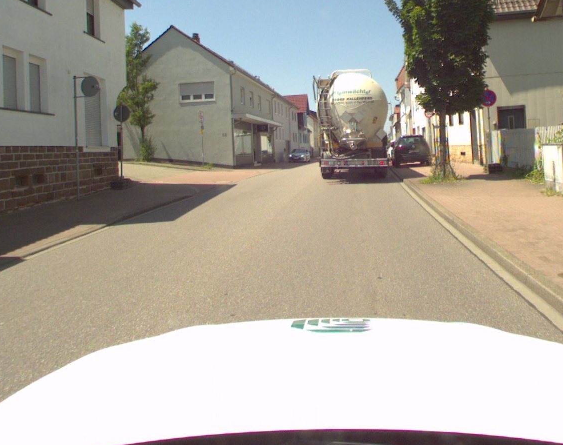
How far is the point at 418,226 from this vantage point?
8.00 metres

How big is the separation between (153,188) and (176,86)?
1622 cm

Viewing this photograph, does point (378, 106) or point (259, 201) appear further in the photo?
point (378, 106)

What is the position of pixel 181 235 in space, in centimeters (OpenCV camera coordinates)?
(-167, 16, 869)

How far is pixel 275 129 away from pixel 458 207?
131 feet

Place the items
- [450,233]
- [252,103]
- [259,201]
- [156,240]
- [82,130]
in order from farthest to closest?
1. [252,103]
2. [82,130]
3. [259,201]
4. [156,240]
5. [450,233]

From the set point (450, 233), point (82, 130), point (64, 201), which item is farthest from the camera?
point (82, 130)

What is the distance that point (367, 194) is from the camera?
12.8 m

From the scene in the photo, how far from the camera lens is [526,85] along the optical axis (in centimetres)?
1906

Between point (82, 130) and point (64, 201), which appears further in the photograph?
point (82, 130)

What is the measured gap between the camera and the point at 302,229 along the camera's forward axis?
27.1 ft

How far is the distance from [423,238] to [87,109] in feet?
43.0

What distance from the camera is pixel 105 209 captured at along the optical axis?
12.5 meters

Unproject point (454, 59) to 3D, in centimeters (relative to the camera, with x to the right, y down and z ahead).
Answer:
(490, -448, 1275)

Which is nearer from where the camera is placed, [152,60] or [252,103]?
[152,60]

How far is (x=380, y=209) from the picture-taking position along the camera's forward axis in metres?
10.0

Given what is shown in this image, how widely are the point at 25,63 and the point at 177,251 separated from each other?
833 cm

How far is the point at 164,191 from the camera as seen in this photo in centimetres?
1697

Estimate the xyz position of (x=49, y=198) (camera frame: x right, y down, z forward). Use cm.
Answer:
(-616, -74, 1379)

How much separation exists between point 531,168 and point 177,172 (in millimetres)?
18853

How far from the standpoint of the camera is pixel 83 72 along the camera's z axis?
1542 centimetres

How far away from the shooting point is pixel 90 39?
625 inches

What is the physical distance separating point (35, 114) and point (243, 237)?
27.0 ft
